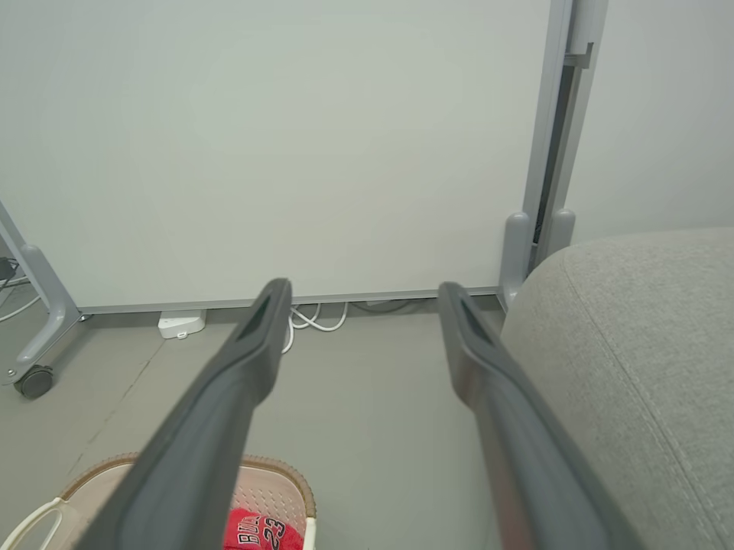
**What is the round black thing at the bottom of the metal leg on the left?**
A caster wheel.

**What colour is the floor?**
The floor is grey.

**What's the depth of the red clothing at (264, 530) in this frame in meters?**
0.430

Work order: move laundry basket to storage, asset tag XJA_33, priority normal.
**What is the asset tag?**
XJA_33

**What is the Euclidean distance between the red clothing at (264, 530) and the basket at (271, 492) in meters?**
0.049

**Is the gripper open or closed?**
It is open.

